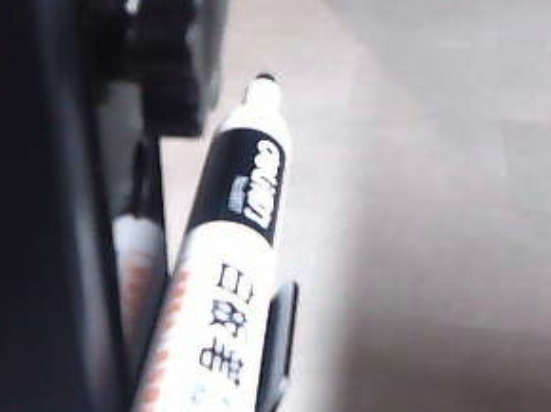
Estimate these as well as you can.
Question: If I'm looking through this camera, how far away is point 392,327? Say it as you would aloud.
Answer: one hundred thirty-five centimetres

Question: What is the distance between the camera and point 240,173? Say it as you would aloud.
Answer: fourteen centimetres

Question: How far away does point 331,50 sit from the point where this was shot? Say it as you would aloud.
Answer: one hundred ninety-five centimetres

